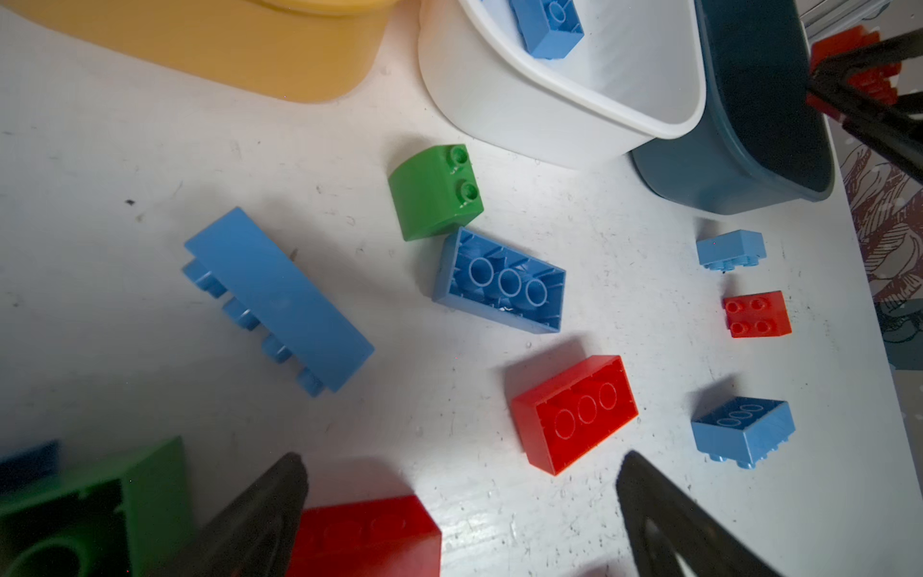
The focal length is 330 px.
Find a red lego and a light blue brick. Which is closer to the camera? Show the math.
Red lego: at (578, 407), depth ≈ 16.2 cm
Light blue brick: at (742, 431), depth ≈ 20.2 cm
Comparison: 16.2 < 20.2
Closer to the camera: red lego
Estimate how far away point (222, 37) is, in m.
0.11
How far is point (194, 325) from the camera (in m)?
0.12
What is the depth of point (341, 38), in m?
0.11
